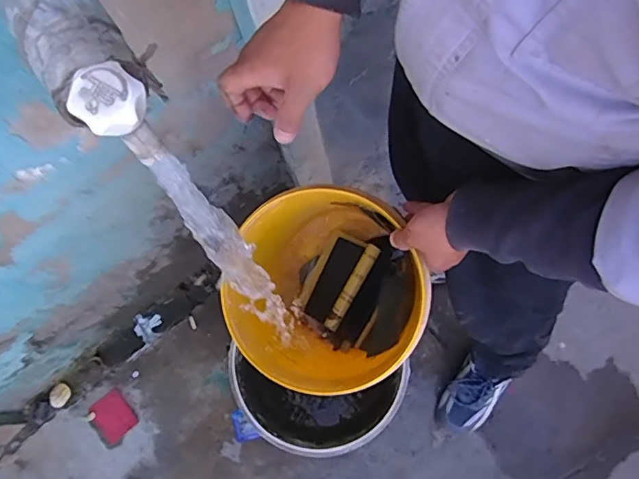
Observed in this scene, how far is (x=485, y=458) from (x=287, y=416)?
47.3 cm

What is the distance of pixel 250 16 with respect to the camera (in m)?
0.65

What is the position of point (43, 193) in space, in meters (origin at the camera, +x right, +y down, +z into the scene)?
(-0.380, -0.064, 0.726)

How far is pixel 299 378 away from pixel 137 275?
0.54 m

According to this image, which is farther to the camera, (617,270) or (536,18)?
(617,270)

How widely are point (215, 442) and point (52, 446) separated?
37.3cm

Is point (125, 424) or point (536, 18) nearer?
point (536, 18)

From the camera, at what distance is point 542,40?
28.3 cm

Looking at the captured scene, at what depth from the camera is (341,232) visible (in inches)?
34.18

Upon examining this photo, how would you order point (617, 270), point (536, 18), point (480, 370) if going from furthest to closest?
point (480, 370)
point (617, 270)
point (536, 18)

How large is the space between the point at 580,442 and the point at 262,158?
947 mm

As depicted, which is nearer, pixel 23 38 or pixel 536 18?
pixel 536 18

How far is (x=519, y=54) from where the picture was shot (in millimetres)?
308

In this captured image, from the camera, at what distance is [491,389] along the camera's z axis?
1.14 m

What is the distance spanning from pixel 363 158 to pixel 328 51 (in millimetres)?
865

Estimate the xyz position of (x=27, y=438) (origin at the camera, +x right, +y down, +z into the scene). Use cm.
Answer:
(-66.0, 45.0, 119.6)

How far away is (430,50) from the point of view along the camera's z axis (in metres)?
0.37

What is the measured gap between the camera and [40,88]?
22.38 inches

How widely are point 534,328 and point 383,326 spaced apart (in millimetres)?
264

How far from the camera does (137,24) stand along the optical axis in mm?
617

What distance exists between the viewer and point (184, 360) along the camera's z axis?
1209mm

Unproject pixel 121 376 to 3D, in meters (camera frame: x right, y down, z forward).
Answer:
(-0.456, 0.315, 1.210)

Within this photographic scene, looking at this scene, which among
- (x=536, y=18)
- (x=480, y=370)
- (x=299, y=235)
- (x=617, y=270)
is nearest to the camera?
(x=536, y=18)
